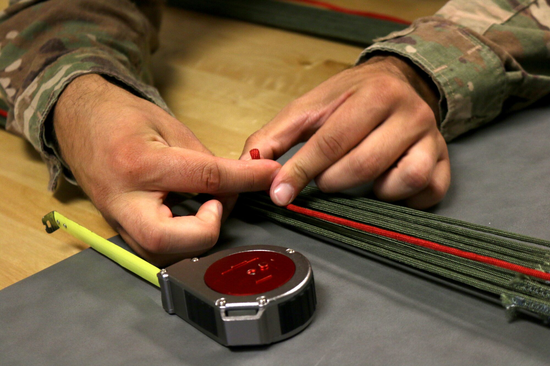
In this image, the depth of the red plastic insert on tape measure @ <249, 272> is roughly 40.4 cm.
The z-distance from the camera to the surface at <442, 93> is 54.9 cm.
Looking at the surface at <88, 305> and the surface at <505, 32>, the one further back is the surface at <505, 32>.
The actual distance between the surface at <505, 32> and the red plastic insert on tape measure @ <249, 272> is close to 30.3 cm.
The surface at <34, 212> appears at a camera distance of 53.0 cm.
A string stretched from the surface at <442, 93> to the surface at <88, 305> would measure 28.1 cm.
